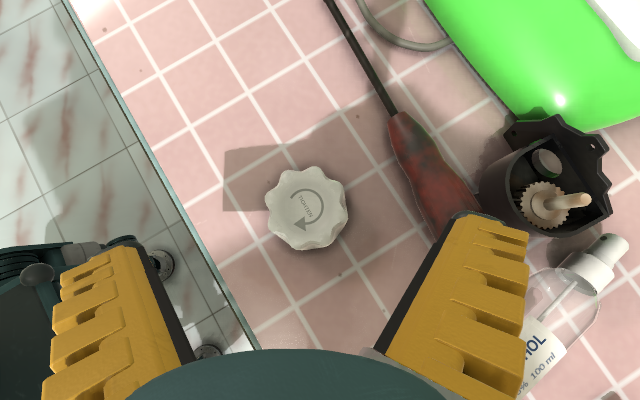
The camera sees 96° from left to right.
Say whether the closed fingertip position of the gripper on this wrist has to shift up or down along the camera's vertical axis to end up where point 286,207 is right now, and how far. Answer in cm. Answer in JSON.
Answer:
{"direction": "up", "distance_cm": 1.9}

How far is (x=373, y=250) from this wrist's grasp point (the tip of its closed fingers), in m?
0.088

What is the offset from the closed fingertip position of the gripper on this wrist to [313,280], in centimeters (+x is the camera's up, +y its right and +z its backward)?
(-3.0, 0.4, -7.5)

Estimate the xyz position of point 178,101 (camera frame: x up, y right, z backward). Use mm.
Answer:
(71, -102, -209)

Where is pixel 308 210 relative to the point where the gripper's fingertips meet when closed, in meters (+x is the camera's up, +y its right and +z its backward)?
(0.017, 0.001, -0.056)

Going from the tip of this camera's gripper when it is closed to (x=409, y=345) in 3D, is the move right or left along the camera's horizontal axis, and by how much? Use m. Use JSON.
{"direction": "right", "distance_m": 0.027}

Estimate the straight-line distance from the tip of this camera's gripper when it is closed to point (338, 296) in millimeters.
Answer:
85

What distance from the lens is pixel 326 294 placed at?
189 millimetres

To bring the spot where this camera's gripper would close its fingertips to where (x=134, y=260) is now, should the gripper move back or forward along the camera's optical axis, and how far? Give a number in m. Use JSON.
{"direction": "back", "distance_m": 0.019}

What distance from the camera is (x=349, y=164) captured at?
0.200 metres

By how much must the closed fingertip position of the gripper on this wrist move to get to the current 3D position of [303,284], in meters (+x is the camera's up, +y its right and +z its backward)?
(-0.032, -0.003, -0.075)

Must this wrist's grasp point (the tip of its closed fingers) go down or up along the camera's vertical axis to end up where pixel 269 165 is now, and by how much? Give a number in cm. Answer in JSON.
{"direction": "up", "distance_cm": 4.7}

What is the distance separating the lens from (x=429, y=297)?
0.071 m

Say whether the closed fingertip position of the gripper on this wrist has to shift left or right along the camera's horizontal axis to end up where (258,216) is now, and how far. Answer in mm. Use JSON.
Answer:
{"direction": "left", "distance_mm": 34}

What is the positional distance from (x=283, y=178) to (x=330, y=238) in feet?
0.149

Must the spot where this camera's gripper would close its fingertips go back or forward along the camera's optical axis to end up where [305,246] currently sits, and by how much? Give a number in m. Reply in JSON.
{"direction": "forward", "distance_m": 0.059}

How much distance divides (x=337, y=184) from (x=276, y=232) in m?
0.046

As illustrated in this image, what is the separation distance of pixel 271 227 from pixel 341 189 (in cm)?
4.7

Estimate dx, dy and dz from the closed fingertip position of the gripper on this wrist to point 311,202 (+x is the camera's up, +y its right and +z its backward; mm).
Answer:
(22, 3, -57)

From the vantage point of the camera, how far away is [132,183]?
3.037 ft
